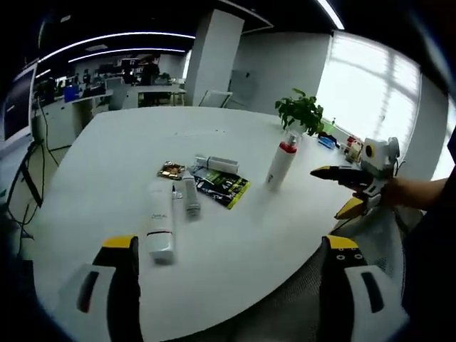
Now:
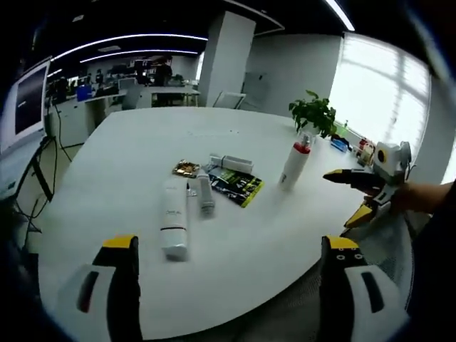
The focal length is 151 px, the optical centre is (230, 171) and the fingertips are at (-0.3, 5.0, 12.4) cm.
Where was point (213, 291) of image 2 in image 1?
[202, 293]
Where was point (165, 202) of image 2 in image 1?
[151, 206]
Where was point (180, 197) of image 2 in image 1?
[165, 200]
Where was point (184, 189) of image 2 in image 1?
[170, 192]
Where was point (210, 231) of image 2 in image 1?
[197, 233]
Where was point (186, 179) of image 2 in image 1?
[171, 182]
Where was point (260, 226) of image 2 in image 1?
[247, 227]
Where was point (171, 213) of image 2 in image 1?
[157, 217]
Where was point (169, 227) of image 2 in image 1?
[155, 232]
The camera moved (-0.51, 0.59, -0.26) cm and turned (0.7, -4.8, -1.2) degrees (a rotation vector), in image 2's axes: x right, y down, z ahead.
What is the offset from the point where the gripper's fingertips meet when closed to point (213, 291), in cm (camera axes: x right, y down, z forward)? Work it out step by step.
In image 1: (202, 293)
Lens distortion: too large to triangulate
Estimated depth ≈ 16.1 cm
Right of the camera ≈ -2.5 cm
Down from the camera ≈ 17.0 cm
From the fingertips = (right, down, depth) - fingertips = (-2.5, 17.0, 16.1) - (-0.3, 5.0, 12.4) = (-2.2, 12.0, 3.7) cm
If I closed now, would that point be between the fingertips? no
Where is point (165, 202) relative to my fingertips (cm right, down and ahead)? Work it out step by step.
In image 1: (151, 206)
Lens distortion: too large to triangulate
Estimated depth ≈ 25.3 cm
Right of the camera ≈ -11.9 cm
Down from the camera ≈ 5.8 cm
From the fingertips = (right, down, depth) - fingertips = (-11.9, 5.8, 25.3) - (-0.3, 5.0, 12.4) = (-11.6, 0.8, 12.9) cm
If I closed now, would that point be between the fingertips? no
